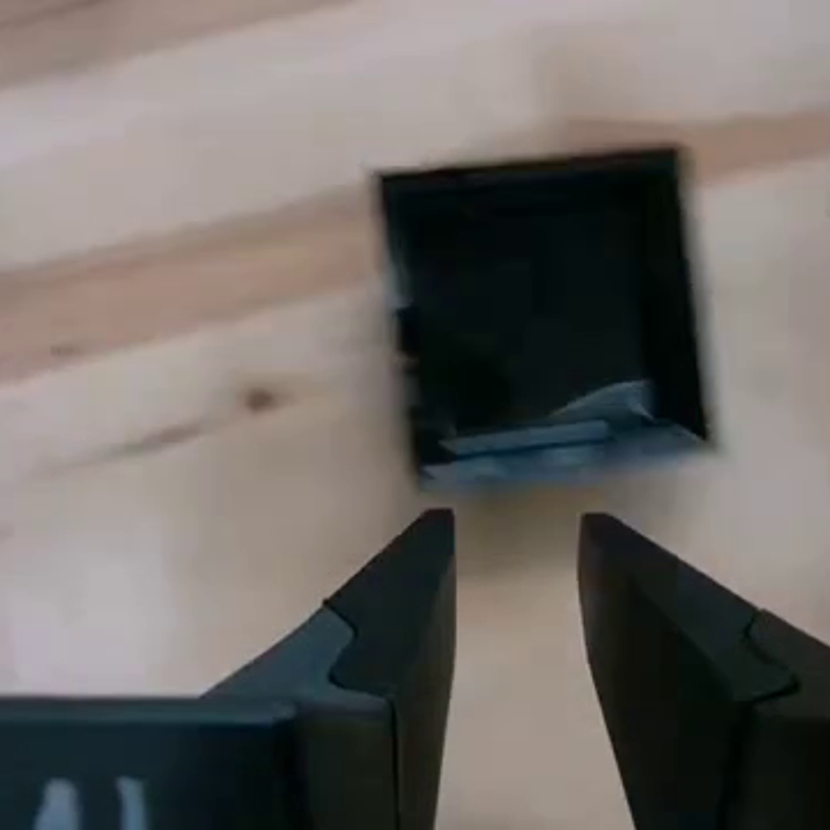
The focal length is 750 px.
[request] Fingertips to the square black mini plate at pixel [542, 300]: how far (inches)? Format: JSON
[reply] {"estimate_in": 2.6}
